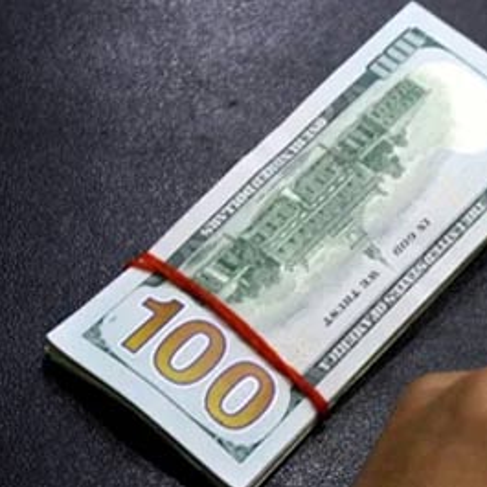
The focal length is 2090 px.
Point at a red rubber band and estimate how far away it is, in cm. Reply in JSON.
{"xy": [234, 326], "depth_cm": 57.2}
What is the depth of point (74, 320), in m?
0.567
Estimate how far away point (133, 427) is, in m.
0.562
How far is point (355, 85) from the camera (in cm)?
60.0
